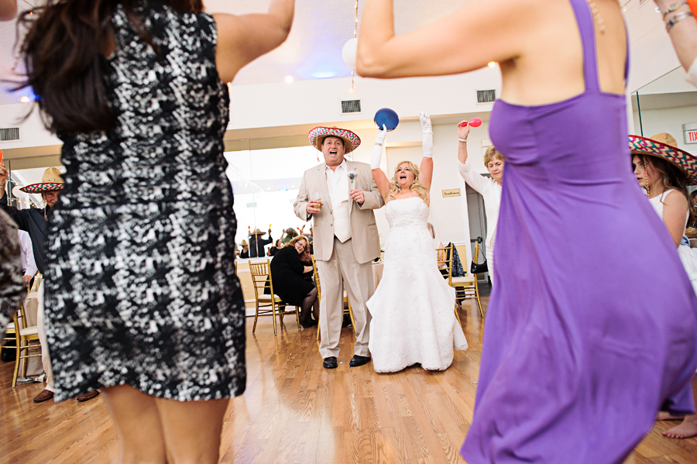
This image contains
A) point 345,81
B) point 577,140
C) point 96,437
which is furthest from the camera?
point 345,81

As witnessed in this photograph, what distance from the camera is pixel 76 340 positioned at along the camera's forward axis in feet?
2.46

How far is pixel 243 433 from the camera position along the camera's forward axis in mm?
2299

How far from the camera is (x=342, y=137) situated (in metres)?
3.90

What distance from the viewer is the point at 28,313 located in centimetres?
425

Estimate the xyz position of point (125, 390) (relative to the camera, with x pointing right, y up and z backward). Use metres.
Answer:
(-0.39, -0.28, -0.80)

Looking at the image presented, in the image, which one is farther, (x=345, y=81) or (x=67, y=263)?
(x=345, y=81)

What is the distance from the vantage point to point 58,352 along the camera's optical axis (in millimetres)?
746

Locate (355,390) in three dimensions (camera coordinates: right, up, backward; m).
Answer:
(0.04, -1.00, -2.86)

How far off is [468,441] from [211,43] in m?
0.80

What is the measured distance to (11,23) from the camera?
18.0ft

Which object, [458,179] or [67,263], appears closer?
[67,263]

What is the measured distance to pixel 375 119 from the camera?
3.50 meters

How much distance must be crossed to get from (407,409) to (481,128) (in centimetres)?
686

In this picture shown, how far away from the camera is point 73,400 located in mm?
3301

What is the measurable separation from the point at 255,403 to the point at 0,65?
642 cm

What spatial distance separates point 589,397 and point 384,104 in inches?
281

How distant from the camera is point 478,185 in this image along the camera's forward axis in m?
3.20

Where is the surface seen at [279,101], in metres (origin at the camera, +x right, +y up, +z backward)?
(-1.12, 2.13, -7.43)

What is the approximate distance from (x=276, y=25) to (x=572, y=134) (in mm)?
580

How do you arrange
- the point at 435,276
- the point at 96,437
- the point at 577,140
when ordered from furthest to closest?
the point at 435,276, the point at 96,437, the point at 577,140

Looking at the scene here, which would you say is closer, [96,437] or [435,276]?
[96,437]

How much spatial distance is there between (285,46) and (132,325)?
20.6 ft
